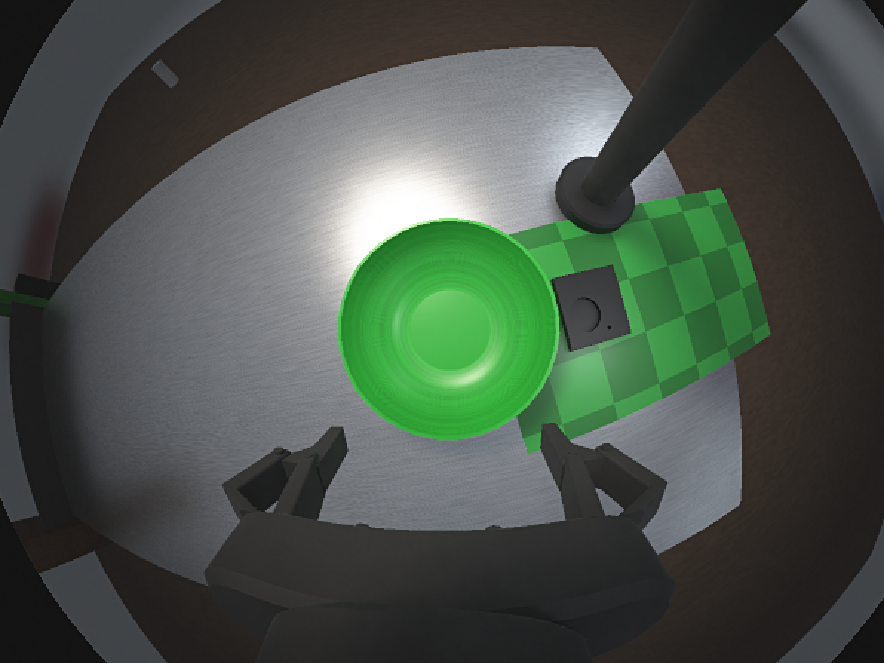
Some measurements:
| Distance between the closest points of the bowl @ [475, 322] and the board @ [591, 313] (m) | 0.033 |
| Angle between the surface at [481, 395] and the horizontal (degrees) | 40 |
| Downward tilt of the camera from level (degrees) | 83 |
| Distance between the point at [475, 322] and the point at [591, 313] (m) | 0.117 |
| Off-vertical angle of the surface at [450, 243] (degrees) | 39 |
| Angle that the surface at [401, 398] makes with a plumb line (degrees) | 41 |
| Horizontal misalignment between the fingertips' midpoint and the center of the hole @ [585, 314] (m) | 0.147 |
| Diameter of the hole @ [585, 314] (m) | 0.034 |
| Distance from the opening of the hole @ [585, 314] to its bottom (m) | 0.007 |
